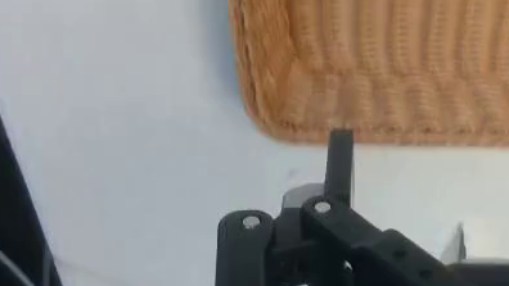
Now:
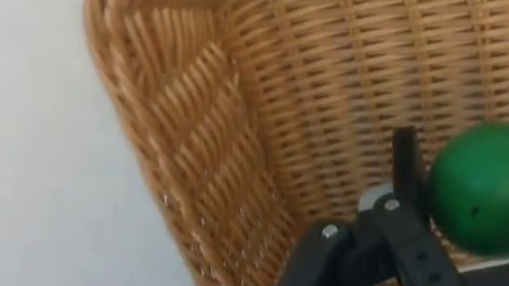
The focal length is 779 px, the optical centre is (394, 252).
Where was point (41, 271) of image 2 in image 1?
[89, 54]
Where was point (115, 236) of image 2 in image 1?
[155, 37]
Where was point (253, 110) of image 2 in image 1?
out of view
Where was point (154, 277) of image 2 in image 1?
[175, 73]
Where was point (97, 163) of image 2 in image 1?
out of view
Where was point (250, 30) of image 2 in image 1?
out of view
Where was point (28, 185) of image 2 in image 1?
out of view
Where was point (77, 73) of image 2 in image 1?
out of view
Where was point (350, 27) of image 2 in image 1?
out of view
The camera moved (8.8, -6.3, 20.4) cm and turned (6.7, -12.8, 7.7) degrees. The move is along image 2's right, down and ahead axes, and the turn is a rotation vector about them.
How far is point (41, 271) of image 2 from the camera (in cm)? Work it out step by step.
Match in image 1: (89, 54)
Lens distortion: small
Corrected for the turn = (89, 54) rotated by (-6.7, 12.8, -7.7) degrees = (264, 185)
Parallax in x = 264 - 41 = 223 px
Pixels from centre = 264 - 394 = -130 px
Depth = (focal length * move right - pixels from centre * move ahead) / parallax = (779 * 8.8 - (-130) * 20.4) / 223 = (6855.2 - (-2652)) / 223 = 9507.2 / 223 = 42.6 cm
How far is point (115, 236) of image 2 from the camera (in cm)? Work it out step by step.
Match in image 1: (155, 37)
Lens distortion: small
Corrected for the turn = (155, 37) rotated by (-6.7, 12.8, -7.7) degrees = (320, 160)
Parallax in x = 320 - 115 = 205 px
Pixels from centre = 320 - 394 = -74 px
Depth = (focal length * move right - pixels from centre * move ahead) / parallax = (779 * 8.8 - (-74) * 20.4) / 205 = (6855.2 - (-1509.6)) / 205 = 8364.8 / 205 = 40.8 cm
